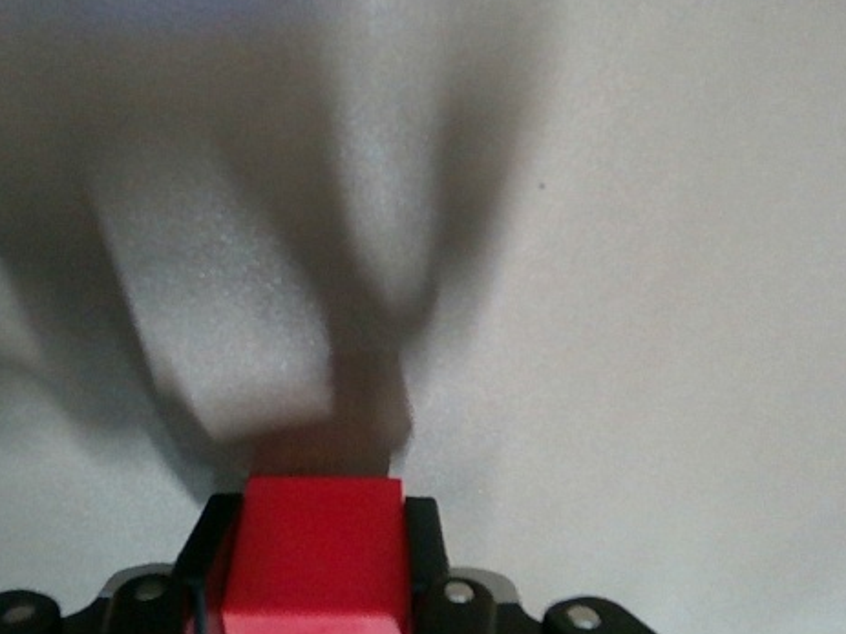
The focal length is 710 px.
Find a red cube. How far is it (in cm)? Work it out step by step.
Position in the image: (318, 580)
Edges: (225, 595), (408, 595)
Size in the image = 408 − 225 = 183 px
Actual size ≈ 3.2 cm
Depth = focal length × actual size / size in the image = 710 × 3.2 / 183 = 12.4 cm
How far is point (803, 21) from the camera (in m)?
0.11
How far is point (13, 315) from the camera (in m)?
0.12
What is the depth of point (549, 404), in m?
0.16
